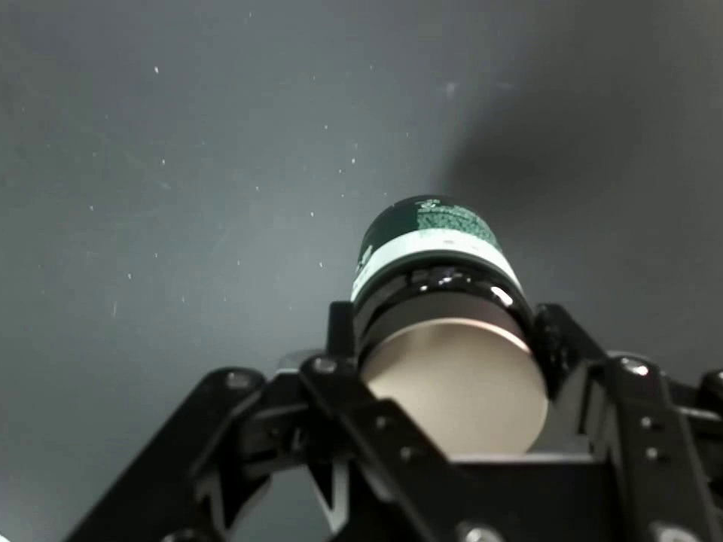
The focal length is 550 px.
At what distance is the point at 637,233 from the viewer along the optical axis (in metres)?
0.34

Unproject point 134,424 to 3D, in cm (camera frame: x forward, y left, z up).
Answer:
(46.2, 19.2, -13.0)

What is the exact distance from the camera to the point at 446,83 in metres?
0.33

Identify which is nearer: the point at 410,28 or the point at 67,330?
the point at 410,28

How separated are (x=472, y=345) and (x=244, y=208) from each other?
0.27 meters

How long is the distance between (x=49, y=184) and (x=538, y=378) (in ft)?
1.28

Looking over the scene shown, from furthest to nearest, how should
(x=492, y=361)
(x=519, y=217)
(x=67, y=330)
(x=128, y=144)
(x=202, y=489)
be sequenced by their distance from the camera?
(x=67, y=330), (x=128, y=144), (x=519, y=217), (x=492, y=361), (x=202, y=489)

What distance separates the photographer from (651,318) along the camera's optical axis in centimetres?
35.6

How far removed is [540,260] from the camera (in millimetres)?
358

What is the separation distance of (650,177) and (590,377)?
0.800 feet

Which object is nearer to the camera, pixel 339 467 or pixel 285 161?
pixel 339 467

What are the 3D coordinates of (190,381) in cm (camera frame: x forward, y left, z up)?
(43.8, 13.6, -8.8)

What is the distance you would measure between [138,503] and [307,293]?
0.31 metres

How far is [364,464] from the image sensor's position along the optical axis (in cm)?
8.9

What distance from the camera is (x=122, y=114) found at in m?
0.38

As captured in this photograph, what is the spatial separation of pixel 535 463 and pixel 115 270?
39.3 centimetres

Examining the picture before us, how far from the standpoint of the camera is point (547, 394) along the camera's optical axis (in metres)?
0.15

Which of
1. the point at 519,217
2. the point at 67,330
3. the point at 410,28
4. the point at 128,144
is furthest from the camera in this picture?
the point at 67,330

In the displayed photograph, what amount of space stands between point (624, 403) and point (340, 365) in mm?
57

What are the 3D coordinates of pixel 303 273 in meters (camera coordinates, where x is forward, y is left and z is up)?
(0.391, 0.041, -0.002)

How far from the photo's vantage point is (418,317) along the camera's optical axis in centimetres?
15.5

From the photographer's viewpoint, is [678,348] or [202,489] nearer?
[202,489]

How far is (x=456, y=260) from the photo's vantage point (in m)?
0.18
